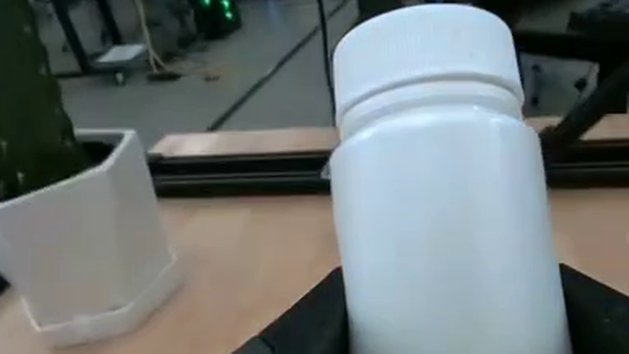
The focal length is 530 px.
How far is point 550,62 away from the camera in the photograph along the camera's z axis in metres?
0.816

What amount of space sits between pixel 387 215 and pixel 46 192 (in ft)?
1.222

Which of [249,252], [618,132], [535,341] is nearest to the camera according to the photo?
[535,341]

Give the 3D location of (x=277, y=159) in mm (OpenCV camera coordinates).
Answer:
(-42, -20, 653)

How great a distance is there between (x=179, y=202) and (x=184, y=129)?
269.4cm

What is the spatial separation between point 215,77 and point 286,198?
361.7 cm

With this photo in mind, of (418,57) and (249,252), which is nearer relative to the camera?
(418,57)

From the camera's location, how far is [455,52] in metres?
0.083

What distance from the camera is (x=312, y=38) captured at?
4.582 m

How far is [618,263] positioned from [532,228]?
394 millimetres

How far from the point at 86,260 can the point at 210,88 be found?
3537 mm

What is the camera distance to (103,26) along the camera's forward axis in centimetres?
468.1

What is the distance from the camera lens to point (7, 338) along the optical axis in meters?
0.491

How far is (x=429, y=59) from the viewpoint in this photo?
8.3cm

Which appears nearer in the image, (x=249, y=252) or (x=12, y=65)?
(x=12, y=65)

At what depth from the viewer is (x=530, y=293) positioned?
0.246 feet

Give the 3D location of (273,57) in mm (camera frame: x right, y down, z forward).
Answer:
(-299, -935, 4253)

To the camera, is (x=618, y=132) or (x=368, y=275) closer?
(x=368, y=275)

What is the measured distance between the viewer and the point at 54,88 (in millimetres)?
424

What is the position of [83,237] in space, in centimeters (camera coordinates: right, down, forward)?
(-16.9, 4.6, 42.1)

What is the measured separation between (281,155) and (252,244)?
15.8cm

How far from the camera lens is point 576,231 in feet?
1.467

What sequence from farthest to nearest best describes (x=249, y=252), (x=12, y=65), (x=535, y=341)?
(x=249, y=252) → (x=12, y=65) → (x=535, y=341)
